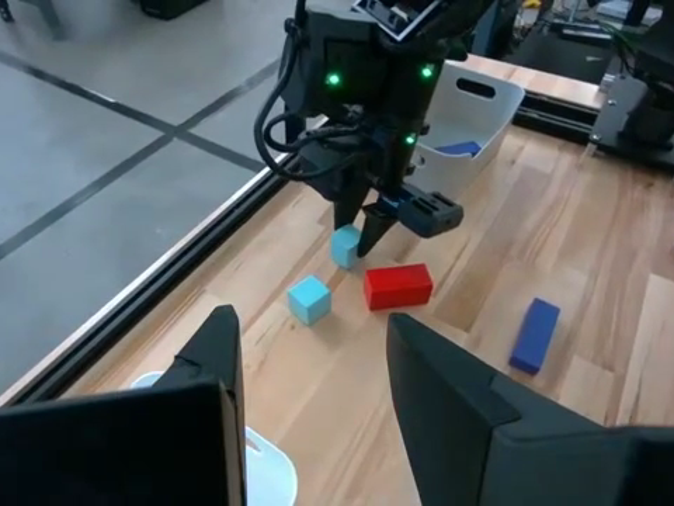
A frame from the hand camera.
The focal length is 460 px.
**Question:** The spot at pixel 468,87 and the spot at pixel 243,131: which of them is farther from the lens?
**Answer:** spot at pixel 243,131

**Question:** How much extra depth does the spot at pixel 208,108 have over the spot at pixel 611,326? I need it in m. Round it. Just the number.
**Answer:** 1.88

**Question:** Does the camera see the spot at pixel 263,210 at a greater distance than the spot at pixel 348,228? Write 1 for yes and 0 for no.
**Answer:** 1

